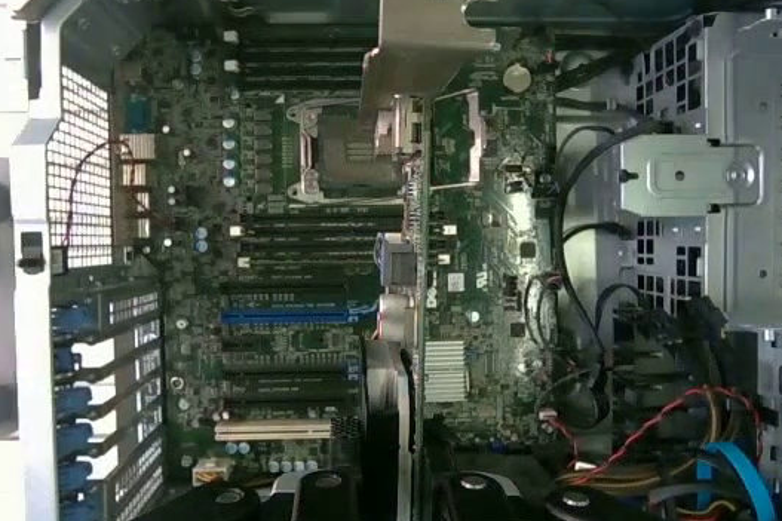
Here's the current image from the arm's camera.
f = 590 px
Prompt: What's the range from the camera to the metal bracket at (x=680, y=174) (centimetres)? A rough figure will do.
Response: ~35 centimetres

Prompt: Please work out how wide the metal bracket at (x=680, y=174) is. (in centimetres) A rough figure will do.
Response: ~5 centimetres

